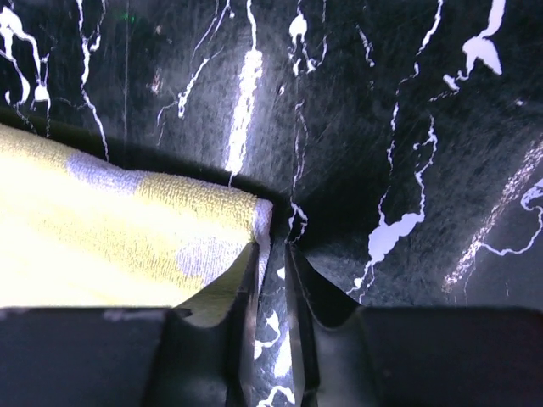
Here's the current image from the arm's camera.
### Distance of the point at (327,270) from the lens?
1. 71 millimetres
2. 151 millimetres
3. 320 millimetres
2

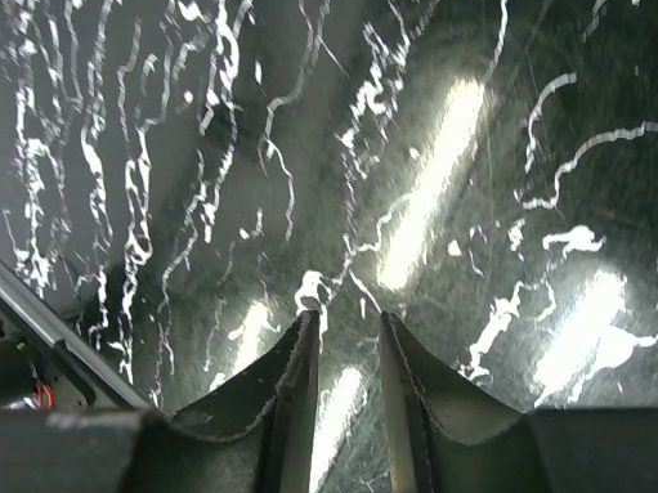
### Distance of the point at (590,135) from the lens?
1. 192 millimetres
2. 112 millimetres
1

